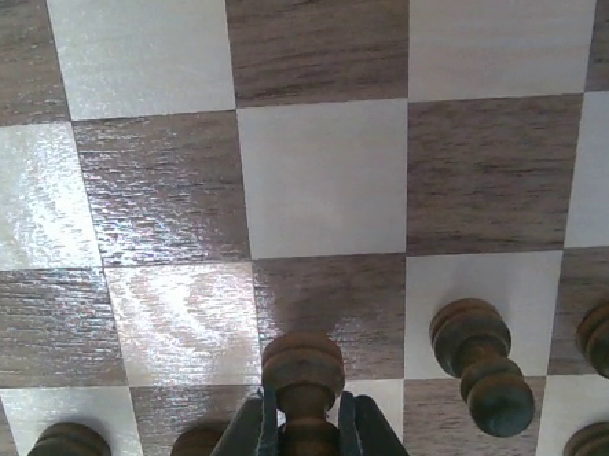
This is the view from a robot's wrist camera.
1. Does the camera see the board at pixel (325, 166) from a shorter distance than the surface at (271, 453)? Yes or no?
No.
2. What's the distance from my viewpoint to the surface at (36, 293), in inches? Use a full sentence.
From the viewpoint of this photo, the surface at (36, 293) is 4.4 inches away.
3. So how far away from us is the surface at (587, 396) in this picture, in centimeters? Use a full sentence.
Looking through the camera, the surface at (587, 396) is about 11.8 centimeters away.
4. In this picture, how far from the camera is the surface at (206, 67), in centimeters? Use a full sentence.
From the viewpoint of this photo, the surface at (206, 67) is 9.4 centimeters away.
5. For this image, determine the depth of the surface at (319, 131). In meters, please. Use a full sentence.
The distance between the lens and the surface at (319, 131) is 0.098 meters.
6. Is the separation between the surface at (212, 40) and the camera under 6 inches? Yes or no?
Yes.
